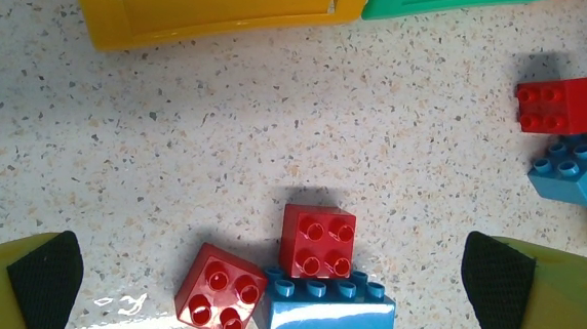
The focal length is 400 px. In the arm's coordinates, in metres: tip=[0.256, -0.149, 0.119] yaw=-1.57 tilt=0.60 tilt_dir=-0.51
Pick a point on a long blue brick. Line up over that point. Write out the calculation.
Long blue brick: pixel (328, 320)
Where the gripper would land: (203, 187)
Gap right in the image ≈ 0.053 m
Gap up in the image ≈ -0.059 m
Image right, in the arm's axes = (cos(yaw), sin(yaw)) = (cos(-1.57), sin(-1.57)) = (0.001, -1.000)
Image up, in the arm's axes = (-sin(yaw), cos(yaw)) = (1.000, 0.001)
Move = gap right · image right + gap up · image up = 0.053 · (0.001, -1.000) + (-0.059) · (1.000, 0.001) = (-0.059, -0.053) m
Target = tip + move = (0.256, -0.149) + (-0.059, -0.053) = (0.197, -0.202) m
Length of the move = √((-0.059)² + (-0.053)²) = 0.079 m
Lined up to begin with (within 0.02 m)? 0.079 ≥ 0.02, so no
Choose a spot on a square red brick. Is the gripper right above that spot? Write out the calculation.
Square red brick: pixel (318, 238)
Where the gripper would land: (203, 187)
Gap right in the image ≈ 0.051 m
Gap up in the image ≈ -0.023 m
Image right, in the arm's axes = (cos(yaw), sin(yaw)) = (cos(-1.57), sin(-1.57)) = (0.001, -1.000)
Image up, in the arm's axes = (-sin(yaw), cos(yaw)) = (1.000, 0.001)
Move = gap right · image right + gap up · image up = 0.051 · (0.001, -1.000) + (-0.023) · (1.000, 0.001) = (-0.023, -0.051) m
Target = tip + move = (0.256, -0.149) + (-0.023, -0.051) = (0.233, -0.200) m
Length of the move = √((-0.023)² + (-0.051)²) = 0.056 m
Lined up (within 0.02 m)? 0.056 ≥ 0.02, so no
